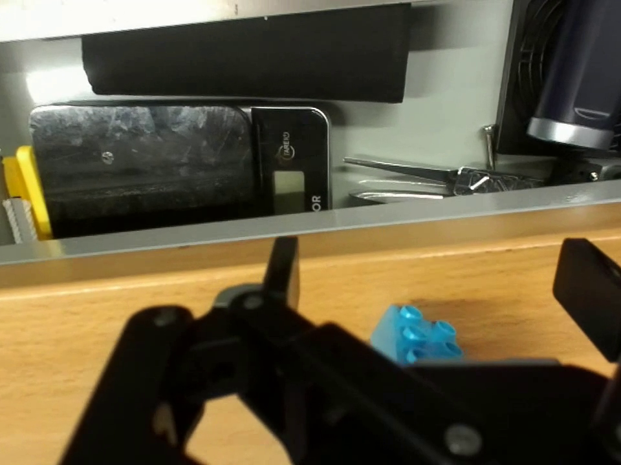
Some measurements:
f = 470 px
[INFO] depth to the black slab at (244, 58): 30.5 centimetres.
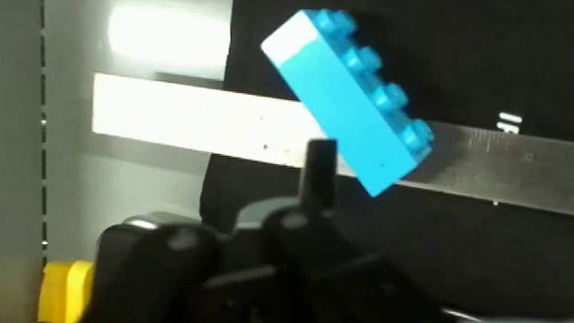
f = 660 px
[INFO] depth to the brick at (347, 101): 22.6 centimetres.
